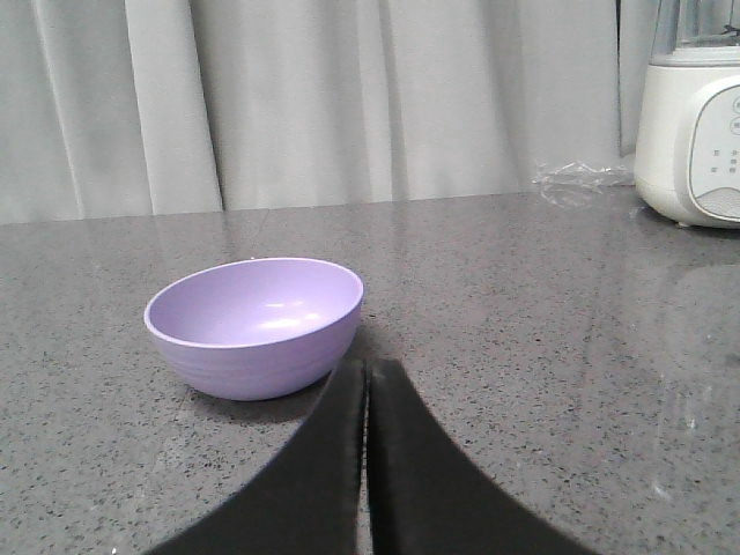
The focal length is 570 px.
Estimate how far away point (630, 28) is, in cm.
73.2
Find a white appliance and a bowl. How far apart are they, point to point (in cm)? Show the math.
White appliance: at (694, 128), depth ≈ 54.8 cm
Bowl: at (256, 325), depth ≈ 40.6 cm
Offset across the image ≈ 42.3 cm
Depth offset = 54.8 − 40.6 = 14.2 cm
Total distance = √(offset across the image² + depth offset²) = √(42.3² + 14.2²) = 44.6 cm
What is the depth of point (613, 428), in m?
0.312
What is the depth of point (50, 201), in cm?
78.9
